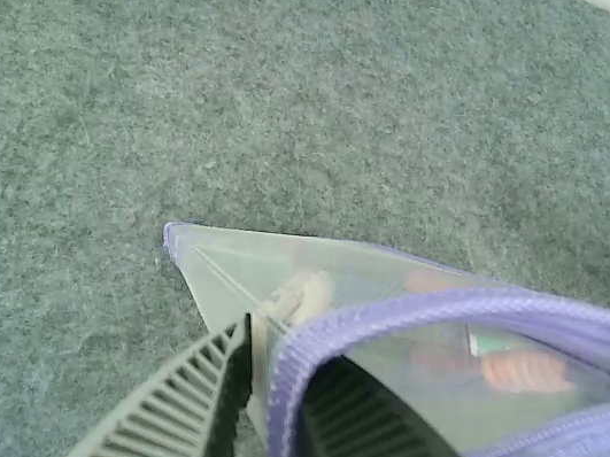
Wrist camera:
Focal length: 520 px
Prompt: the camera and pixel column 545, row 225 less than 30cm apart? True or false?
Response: false

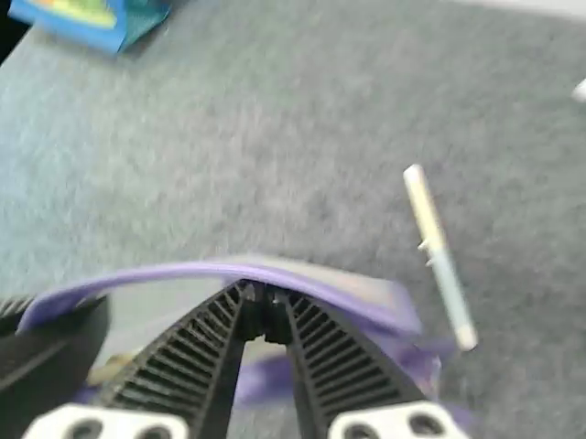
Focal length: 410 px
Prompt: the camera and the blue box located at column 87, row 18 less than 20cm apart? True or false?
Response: false

